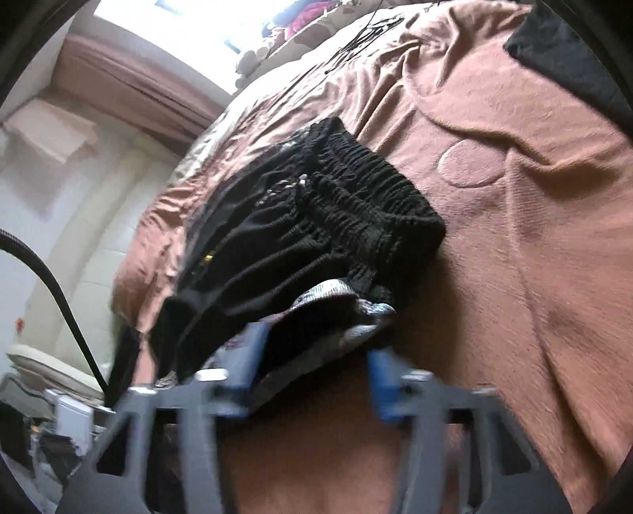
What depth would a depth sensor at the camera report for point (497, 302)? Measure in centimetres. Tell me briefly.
8.8 centimeters.
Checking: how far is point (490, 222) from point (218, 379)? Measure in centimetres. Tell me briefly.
Roughly 13.6 centimeters.
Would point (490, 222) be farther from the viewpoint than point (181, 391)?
Yes.
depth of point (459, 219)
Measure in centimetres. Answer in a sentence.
It's about 12.0 centimeters away.
